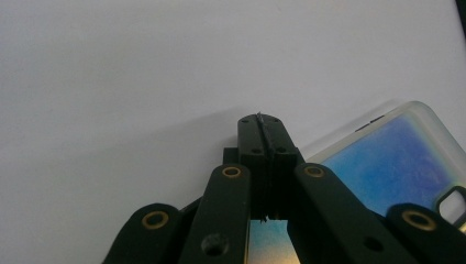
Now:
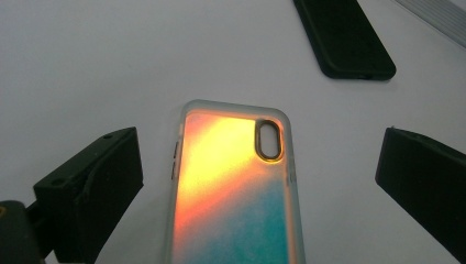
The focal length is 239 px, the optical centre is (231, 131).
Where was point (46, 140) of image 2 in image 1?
[190, 68]
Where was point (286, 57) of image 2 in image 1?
[439, 50]
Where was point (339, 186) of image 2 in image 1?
out of view
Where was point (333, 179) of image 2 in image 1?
out of view
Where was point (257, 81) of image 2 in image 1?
[406, 69]
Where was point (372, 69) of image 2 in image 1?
out of view
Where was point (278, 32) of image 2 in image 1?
[433, 18]
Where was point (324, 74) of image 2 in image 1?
out of view
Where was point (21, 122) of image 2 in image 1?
[167, 41]
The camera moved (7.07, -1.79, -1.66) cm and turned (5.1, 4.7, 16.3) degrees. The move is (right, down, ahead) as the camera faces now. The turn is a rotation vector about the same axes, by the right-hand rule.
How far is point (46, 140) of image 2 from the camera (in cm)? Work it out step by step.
Match in image 1: (190, 68)
Lens distortion: small
Corrected for the turn = (190, 68) rotated by (-5.1, -4.7, -16.3) degrees = (157, 106)
Disparity in x = 157 - 46 = 111 px
Pixels from centre = 157 - 231 = -74 px
Depth = (focal length · move right - pixels from centre · move ahead) / disparity = (239 · 7.07 - (-74) · (-1.66)) / 111 = (1689.73 - 122.84) / 111 = 1566.89 / 111 = 14.1 cm
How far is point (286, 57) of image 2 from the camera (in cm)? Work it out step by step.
Match in image 1: (439, 50)
Lens distortion: small
Corrected for the turn = (439, 50) rotated by (-5.1, -4.7, -16.3) degrees = (376, 30)
Disparity in x = 376 - 286 = 90 px
Pixels from centre = 376 - 231 = 145 px
Depth = (focal length · move right - pixels from centre · move ahead) / disparity = (239 · 7.07 - 145 · (-1.66)) / 90 = (1689.73 - (-240.7)) / 90 = 1930.43 / 90 = 21.4 cm
